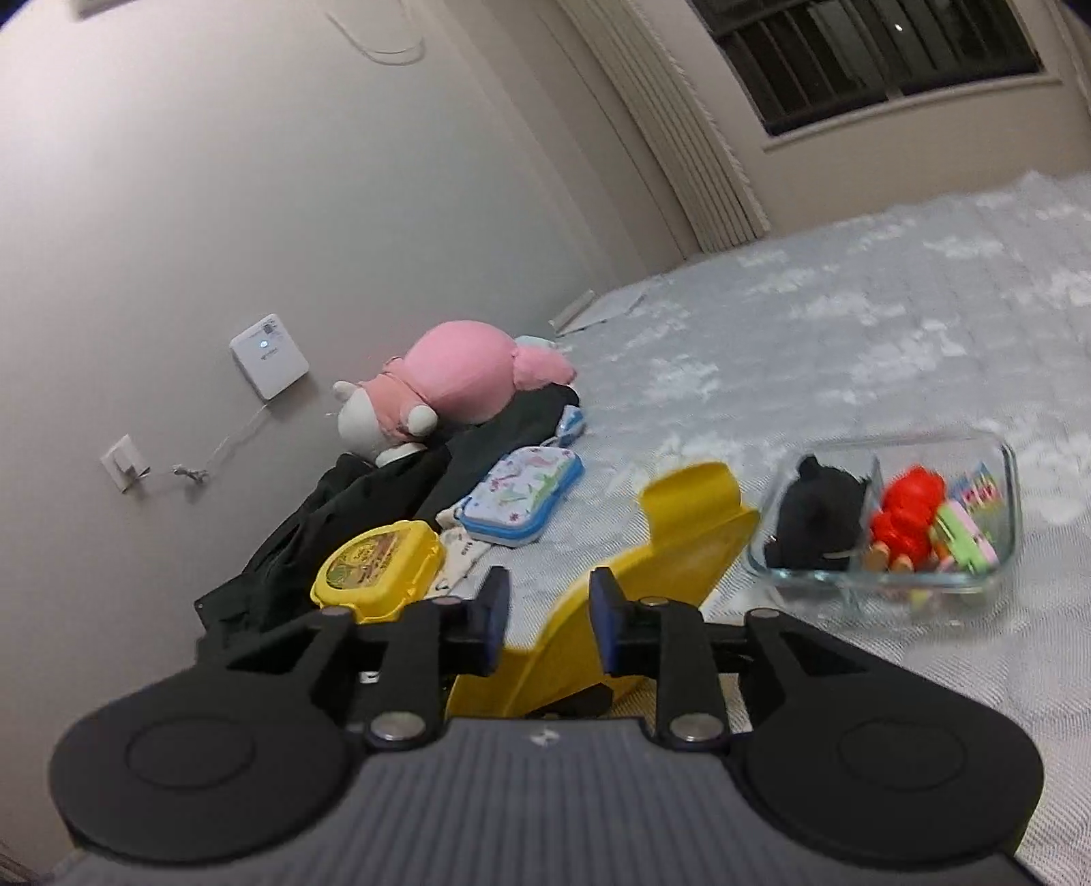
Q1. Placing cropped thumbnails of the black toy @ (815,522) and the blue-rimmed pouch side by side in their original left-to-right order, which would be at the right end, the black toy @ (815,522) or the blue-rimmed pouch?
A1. the black toy

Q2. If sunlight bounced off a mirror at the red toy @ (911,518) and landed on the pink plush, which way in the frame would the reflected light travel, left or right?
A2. left

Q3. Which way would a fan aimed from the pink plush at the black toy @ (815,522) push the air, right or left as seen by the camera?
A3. right

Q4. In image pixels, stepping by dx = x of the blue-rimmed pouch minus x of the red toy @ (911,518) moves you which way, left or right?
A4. left

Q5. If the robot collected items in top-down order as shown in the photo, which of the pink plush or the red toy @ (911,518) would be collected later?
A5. the red toy

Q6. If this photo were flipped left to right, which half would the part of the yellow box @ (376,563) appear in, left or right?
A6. right

